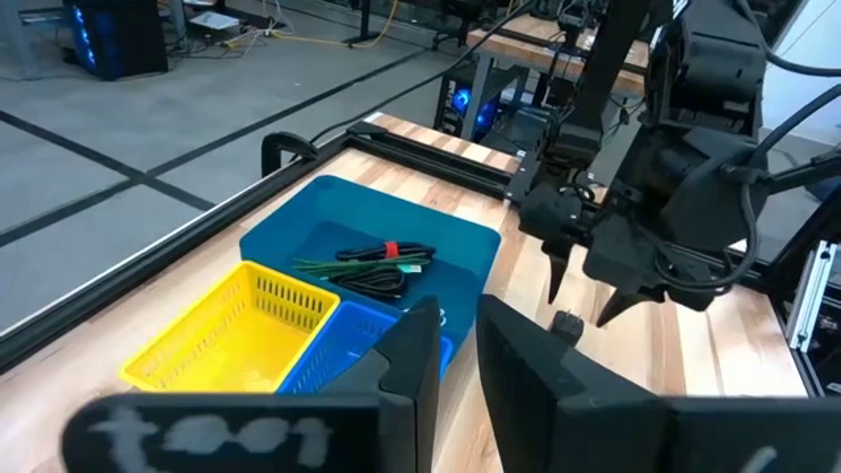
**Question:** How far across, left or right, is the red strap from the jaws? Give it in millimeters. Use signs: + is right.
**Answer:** -50

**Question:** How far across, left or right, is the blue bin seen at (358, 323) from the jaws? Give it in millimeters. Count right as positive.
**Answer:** -74

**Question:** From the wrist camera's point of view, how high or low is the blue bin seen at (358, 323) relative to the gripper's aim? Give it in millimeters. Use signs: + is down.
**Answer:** 160

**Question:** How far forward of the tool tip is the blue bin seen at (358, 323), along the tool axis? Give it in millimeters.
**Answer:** 262

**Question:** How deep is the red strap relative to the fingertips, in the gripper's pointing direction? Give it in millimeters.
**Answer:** 394

